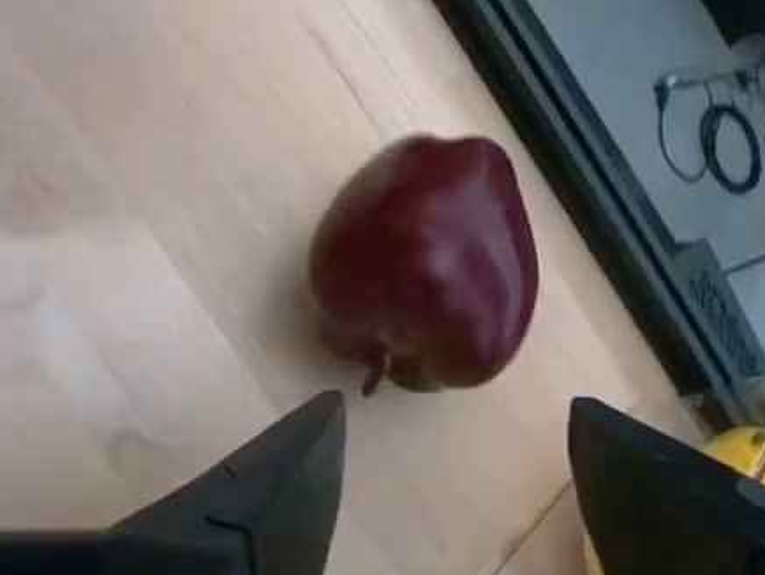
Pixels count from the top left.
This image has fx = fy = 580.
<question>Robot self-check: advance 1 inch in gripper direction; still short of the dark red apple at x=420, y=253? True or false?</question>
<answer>true</answer>
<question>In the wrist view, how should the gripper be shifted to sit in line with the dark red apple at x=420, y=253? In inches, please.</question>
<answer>left by 0.4 / up by 0.8</answer>
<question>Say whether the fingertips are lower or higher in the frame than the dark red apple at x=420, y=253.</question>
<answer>lower</answer>
